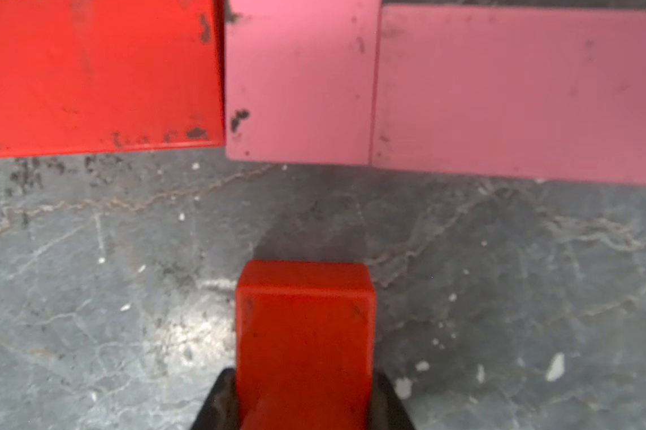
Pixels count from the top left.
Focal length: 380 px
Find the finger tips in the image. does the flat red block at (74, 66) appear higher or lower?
Higher.
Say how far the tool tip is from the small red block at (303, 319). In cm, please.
~2.6 cm.
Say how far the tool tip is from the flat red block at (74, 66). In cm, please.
~8.7 cm.
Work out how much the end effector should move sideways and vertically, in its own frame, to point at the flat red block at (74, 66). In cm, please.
Left 4.7 cm and up 7.1 cm.
